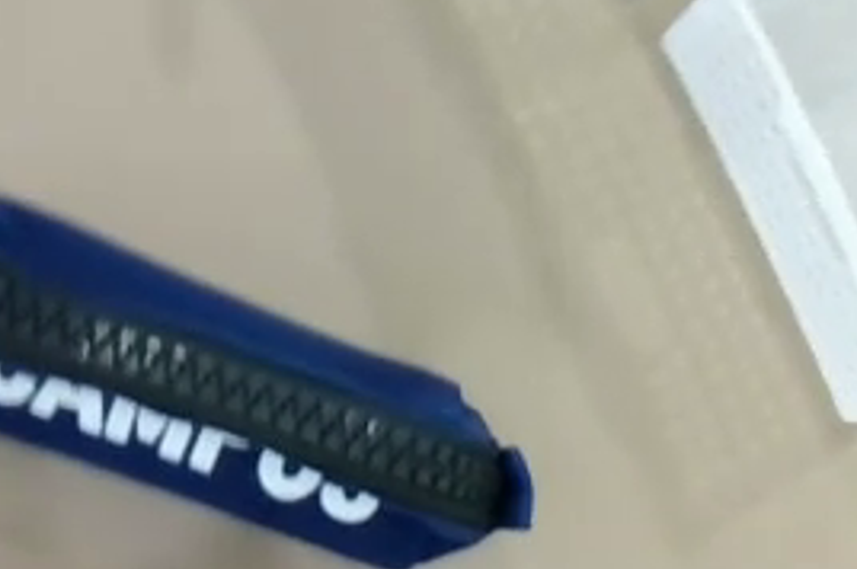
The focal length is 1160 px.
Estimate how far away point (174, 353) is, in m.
0.324
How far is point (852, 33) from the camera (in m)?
0.526
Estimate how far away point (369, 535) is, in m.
0.417
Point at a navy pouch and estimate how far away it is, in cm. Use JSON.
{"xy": [33, 330], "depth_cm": 31.6}
